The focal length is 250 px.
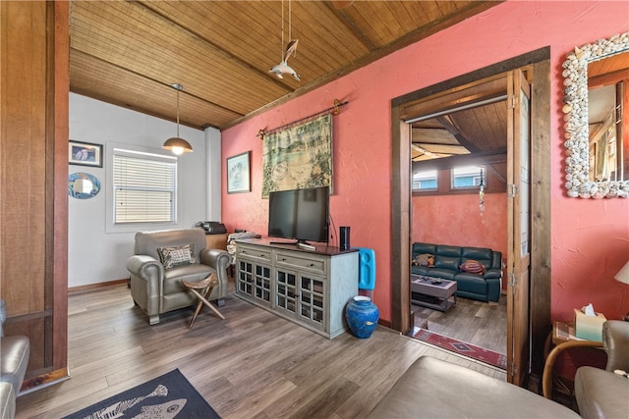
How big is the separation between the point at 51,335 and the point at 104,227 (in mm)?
2789

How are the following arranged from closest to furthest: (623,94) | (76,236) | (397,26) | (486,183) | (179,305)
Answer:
(623,94) → (397,26) → (179,305) → (76,236) → (486,183)

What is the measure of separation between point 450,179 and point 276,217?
391cm

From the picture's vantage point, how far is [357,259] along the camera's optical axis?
268 cm

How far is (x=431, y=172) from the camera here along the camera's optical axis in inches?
218

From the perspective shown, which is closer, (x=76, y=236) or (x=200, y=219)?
(x=76, y=236)

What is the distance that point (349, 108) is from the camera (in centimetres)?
299

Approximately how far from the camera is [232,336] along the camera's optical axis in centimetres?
243

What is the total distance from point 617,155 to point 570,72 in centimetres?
63

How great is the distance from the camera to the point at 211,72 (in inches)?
126

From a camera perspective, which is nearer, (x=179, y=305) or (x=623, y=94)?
(x=623, y=94)

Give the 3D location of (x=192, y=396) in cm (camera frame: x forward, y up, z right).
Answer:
(162, -123, -80)

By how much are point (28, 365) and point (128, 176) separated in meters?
3.34

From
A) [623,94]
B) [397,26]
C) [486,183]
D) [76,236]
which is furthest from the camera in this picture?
[486,183]

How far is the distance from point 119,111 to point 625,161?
601 centimetres

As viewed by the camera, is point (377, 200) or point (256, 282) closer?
point (377, 200)

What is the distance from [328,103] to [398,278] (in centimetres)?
230

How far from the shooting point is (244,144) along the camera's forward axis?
468cm

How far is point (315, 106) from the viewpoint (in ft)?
11.1

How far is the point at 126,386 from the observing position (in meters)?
1.73

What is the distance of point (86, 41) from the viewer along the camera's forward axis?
8.68 ft

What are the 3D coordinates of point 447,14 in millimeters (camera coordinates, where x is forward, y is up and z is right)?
(2189, 1733, 1180)

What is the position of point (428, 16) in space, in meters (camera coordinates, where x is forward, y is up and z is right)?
(2.22, 1.74, 1.03)
